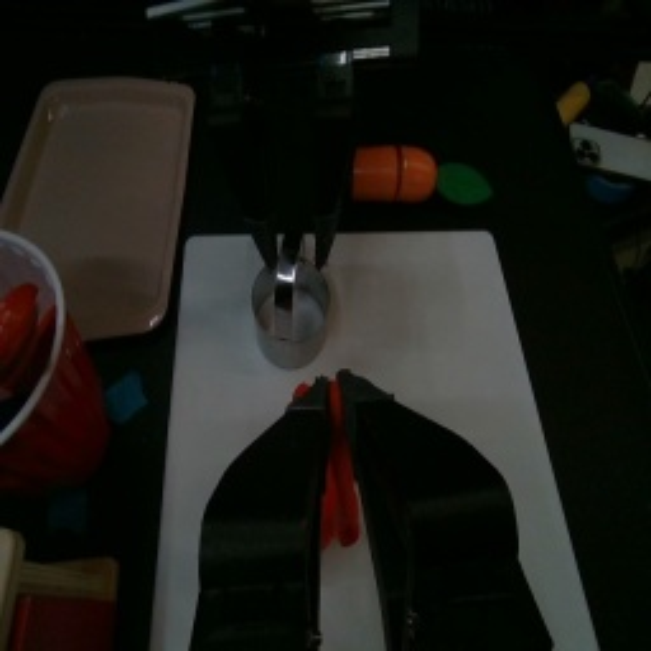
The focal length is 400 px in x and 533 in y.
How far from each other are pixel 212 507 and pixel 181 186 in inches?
12.64

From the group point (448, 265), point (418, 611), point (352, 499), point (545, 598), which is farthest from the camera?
point (448, 265)

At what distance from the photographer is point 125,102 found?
0.394 meters

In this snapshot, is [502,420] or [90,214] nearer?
[502,420]

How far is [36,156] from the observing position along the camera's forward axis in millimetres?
361

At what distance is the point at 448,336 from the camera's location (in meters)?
0.311

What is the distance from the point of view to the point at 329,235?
236mm

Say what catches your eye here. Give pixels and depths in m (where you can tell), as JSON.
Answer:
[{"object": "pink tray", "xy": [102, 166], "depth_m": 0.361}, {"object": "dough strip", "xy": [331, 479]}]

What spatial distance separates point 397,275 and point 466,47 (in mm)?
264

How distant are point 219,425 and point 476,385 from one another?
189 millimetres

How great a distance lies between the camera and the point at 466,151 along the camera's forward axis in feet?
1.279

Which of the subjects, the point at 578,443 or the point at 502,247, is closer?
the point at 578,443

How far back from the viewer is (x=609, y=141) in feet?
1.874

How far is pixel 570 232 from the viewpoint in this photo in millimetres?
358

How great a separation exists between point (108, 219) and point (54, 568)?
22.6cm

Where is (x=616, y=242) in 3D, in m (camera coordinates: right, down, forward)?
(0.408, -0.088, 0.551)

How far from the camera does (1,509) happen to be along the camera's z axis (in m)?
0.251

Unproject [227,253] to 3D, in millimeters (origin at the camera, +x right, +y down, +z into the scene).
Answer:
(-81, -46, 331)
